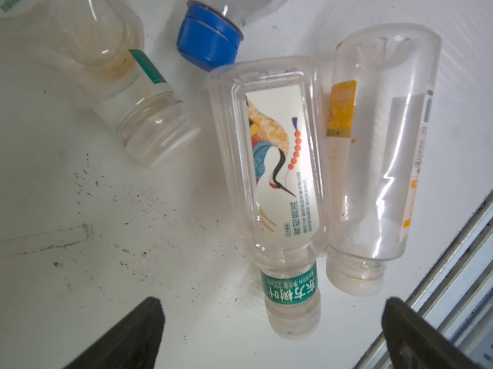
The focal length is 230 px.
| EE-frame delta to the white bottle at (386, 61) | right 5.8 cm; up 8.7 cm; forward 6.9 cm |
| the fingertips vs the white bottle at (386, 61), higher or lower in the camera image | lower |
